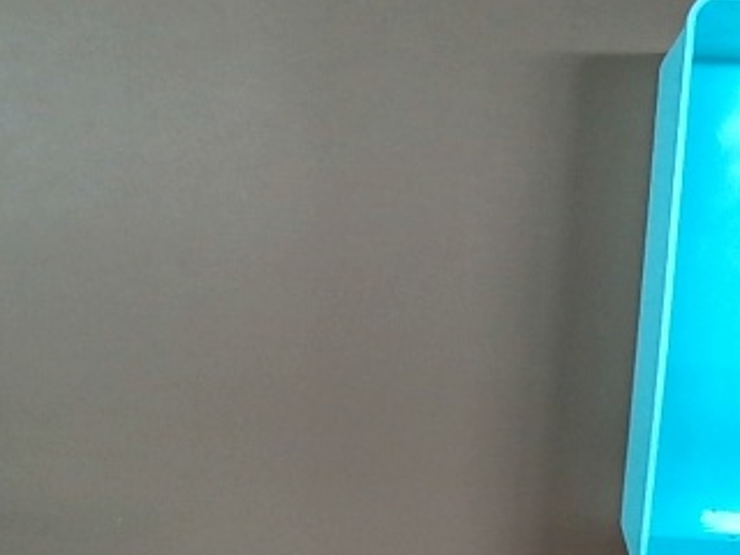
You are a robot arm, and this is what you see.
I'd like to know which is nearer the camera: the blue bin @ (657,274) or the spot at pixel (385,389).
the blue bin @ (657,274)
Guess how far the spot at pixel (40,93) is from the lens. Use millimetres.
566 millimetres
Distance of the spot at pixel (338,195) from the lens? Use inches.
21.7 inches
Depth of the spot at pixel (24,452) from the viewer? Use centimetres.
58.0 centimetres
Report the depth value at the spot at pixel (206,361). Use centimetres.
56.5 centimetres
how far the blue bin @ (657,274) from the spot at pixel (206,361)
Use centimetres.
27.8 centimetres
